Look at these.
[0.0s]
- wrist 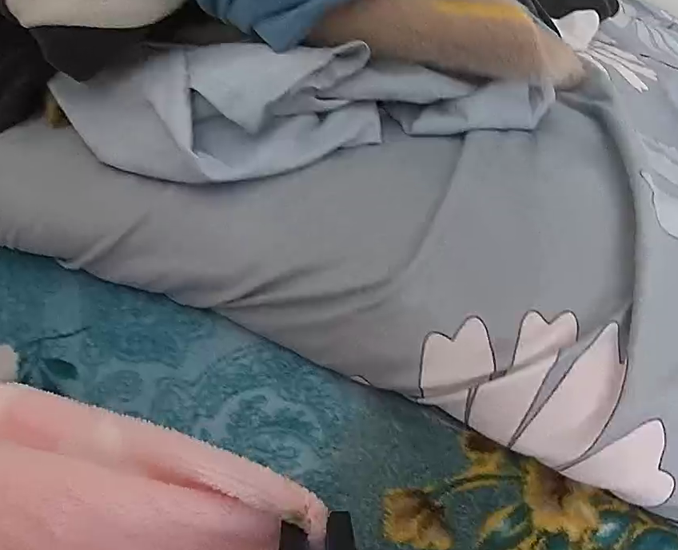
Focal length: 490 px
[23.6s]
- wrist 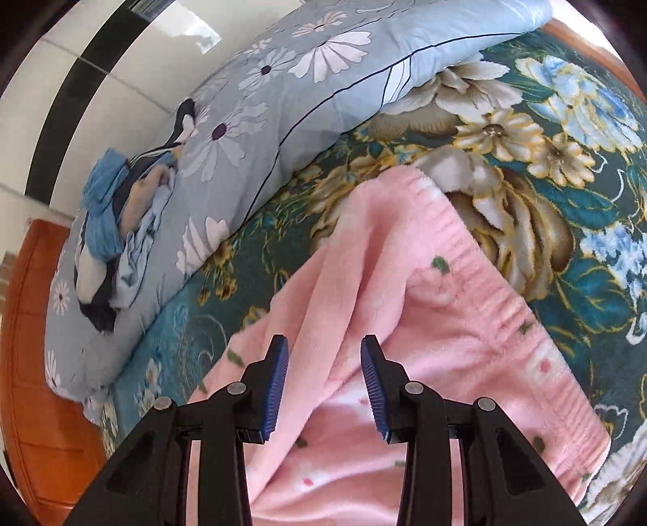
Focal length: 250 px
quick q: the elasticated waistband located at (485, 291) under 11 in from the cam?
Yes
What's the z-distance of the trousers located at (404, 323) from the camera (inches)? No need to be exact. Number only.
6
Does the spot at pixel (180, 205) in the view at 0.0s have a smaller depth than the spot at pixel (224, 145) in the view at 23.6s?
Yes
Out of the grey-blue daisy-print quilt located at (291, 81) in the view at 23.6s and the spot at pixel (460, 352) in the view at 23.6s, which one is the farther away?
grey-blue daisy-print quilt located at (291, 81) in the view at 23.6s
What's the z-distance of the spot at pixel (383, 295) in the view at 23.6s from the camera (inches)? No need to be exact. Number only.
6
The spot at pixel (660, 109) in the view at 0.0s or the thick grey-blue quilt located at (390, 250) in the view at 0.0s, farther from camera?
spot at pixel (660, 109) in the view at 0.0s
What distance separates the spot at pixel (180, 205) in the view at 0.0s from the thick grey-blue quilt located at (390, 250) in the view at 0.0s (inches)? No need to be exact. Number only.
4
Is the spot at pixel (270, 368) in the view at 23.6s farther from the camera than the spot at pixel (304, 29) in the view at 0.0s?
No
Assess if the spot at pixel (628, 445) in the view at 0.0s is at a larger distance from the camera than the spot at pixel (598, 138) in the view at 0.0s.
No
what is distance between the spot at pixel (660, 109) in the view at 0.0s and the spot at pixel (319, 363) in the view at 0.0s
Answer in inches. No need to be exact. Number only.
16
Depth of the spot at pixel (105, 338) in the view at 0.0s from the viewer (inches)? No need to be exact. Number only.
9
